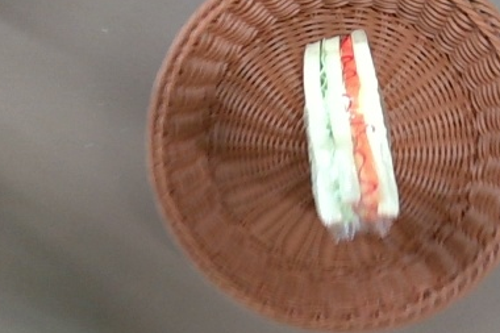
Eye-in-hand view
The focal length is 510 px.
For grasp planning, which is the physically smaller object: the round reddish-brown basket seen at (211, 230) or the sandwich? The sandwich.
With the sandwich as the goal, is the required motion of the round reddish-brown basket seen at (211, 230) to the left or to the right in the image? Right.
For reaching the round reddish-brown basket seen at (211, 230), does the sandwich go up or down in the picture? Down.
